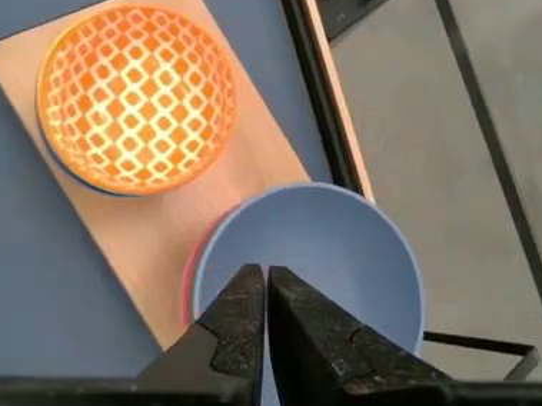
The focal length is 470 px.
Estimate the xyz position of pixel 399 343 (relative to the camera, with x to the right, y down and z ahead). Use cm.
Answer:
(7.9, 8.8, 29.8)

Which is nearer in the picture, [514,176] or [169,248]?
[169,248]

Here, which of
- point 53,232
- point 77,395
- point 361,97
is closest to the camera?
point 77,395

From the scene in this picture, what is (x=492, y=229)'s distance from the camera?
5.871 ft

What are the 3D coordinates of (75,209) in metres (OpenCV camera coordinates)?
(-0.154, 0.005, 0.348)

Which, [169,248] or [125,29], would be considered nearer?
[125,29]

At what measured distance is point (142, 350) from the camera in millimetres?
382

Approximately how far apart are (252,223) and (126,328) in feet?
0.54

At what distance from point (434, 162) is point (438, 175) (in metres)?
0.05

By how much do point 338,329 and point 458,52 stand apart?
2.04m

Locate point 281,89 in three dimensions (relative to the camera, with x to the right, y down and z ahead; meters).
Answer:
(0.009, -0.121, 0.500)

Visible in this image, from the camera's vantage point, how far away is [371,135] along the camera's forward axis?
1.63 m

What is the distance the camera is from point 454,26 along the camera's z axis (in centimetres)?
190.9

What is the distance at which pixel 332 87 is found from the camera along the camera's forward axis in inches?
20.17

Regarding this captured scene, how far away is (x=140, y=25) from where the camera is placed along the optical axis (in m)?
0.28

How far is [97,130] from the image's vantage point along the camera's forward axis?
0.28m

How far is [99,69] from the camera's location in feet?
0.91

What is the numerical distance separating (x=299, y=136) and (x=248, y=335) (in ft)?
1.43

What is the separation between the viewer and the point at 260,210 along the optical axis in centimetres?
29.3

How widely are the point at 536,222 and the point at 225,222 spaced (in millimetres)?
1916

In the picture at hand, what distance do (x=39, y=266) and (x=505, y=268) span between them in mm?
1765

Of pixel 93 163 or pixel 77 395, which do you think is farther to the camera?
pixel 93 163

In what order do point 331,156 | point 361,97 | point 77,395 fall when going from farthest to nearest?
1. point 361,97
2. point 331,156
3. point 77,395
